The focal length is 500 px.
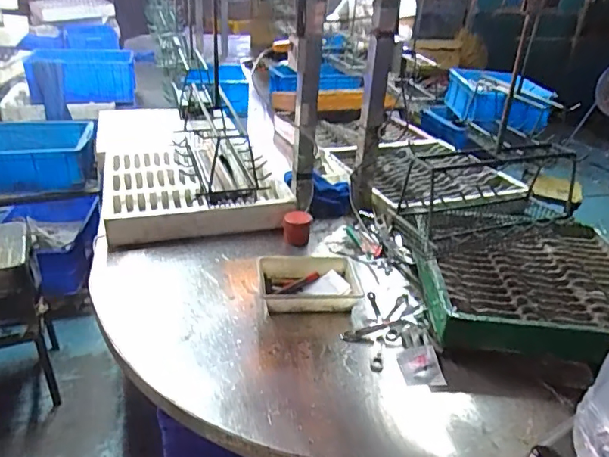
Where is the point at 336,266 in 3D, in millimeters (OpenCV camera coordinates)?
(79, 95, 1260)

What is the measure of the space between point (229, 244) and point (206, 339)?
1.295 feet

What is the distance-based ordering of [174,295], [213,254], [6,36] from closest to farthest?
[174,295] < [213,254] < [6,36]

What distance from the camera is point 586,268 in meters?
1.260

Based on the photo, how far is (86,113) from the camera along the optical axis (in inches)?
91.23

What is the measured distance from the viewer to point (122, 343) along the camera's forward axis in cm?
103.5

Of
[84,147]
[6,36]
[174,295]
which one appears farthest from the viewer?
[6,36]

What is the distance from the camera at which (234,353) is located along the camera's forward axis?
3.373ft

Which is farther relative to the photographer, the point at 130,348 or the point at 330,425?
the point at 130,348

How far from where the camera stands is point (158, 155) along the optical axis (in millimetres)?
1753

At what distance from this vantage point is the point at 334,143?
2049 mm

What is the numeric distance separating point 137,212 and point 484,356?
93.7cm

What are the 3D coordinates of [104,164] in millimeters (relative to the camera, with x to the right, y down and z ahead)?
(-672, -215, 1681)

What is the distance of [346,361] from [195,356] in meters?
0.304

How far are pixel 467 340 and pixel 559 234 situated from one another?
0.595 meters

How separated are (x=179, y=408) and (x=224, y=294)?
1.116ft

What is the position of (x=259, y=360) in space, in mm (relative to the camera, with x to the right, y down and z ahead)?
(-92, 268, 1021)

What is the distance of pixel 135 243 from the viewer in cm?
137.0

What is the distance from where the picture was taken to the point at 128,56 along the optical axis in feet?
7.906

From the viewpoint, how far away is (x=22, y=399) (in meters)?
1.625

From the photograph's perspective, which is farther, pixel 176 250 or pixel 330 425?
pixel 176 250

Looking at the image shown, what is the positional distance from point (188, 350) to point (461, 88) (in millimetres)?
1767

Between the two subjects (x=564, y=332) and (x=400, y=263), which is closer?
(x=564, y=332)
